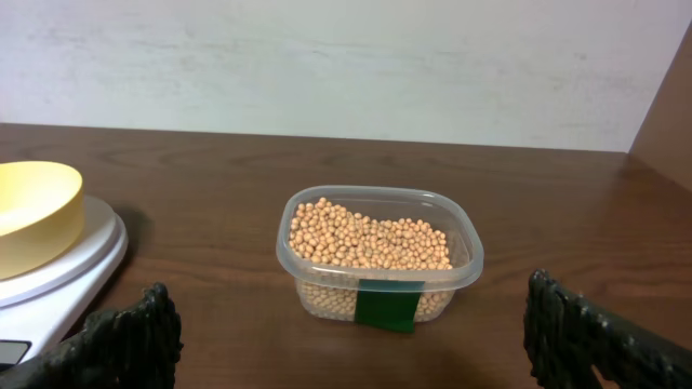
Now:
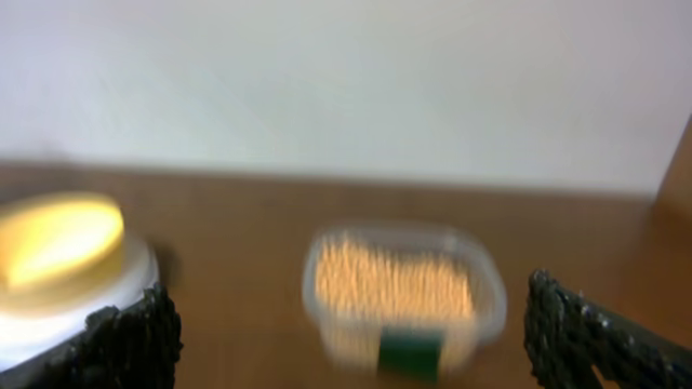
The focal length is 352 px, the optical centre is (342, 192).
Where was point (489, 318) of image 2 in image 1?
[466, 267]
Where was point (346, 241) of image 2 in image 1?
[321, 199]
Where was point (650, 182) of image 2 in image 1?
[624, 137]
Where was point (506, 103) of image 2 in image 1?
[487, 56]
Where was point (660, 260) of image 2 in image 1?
[629, 212]
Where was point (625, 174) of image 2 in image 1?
[601, 130]
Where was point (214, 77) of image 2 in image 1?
[178, 28]
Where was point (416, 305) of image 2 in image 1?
[394, 258]
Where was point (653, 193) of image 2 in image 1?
[627, 148]
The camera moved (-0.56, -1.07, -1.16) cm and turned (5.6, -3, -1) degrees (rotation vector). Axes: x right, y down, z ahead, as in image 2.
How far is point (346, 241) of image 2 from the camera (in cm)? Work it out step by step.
Match in image 1: (321, 199)
Lens distortion: small
Corrected for the turn = (321, 199) rotated by (-5.6, 3, 1) degrees = (339, 233)
Disparity in y = 233 - 241 = -8 px, too small to triangulate
Estimated depth ≈ 33.6 cm
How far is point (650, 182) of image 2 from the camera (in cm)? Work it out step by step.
Match in image 1: (624, 137)
Lens distortion: small
Corrected for the turn = (624, 137) rotated by (-5.6, 3, 1) degrees = (653, 175)
Disparity in y = 175 - 182 = -7 px, too small to triangulate
Estimated depth ≈ 63.3 cm
